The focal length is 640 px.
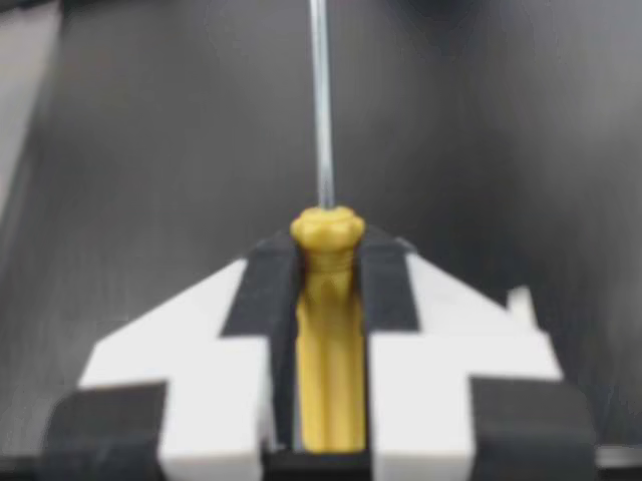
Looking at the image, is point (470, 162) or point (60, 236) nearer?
point (470, 162)

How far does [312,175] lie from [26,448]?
20.7cm

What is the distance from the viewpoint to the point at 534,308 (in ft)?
0.94

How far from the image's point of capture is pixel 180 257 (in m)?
0.36

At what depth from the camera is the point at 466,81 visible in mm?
374

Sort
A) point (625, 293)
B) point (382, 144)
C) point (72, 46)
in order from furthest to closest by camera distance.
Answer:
point (72, 46)
point (382, 144)
point (625, 293)

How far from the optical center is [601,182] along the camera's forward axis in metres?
0.31

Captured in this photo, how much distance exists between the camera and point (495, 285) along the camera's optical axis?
11.68 inches

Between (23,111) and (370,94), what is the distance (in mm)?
276

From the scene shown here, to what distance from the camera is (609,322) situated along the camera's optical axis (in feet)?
0.89

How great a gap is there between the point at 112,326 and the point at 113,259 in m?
0.05

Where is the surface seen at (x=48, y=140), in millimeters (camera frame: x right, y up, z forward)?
(-194, 79, 461)

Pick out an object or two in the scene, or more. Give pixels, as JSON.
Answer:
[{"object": "bare shaft", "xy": [321, 100]}, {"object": "handle", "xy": [330, 332]}]

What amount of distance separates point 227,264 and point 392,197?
0.10 metres

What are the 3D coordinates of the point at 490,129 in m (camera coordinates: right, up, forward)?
(0.094, 0.066, 0.349)

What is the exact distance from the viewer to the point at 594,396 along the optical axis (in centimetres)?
25.8

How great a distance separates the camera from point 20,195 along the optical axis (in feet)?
1.43

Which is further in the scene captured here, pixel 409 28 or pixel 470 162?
pixel 409 28
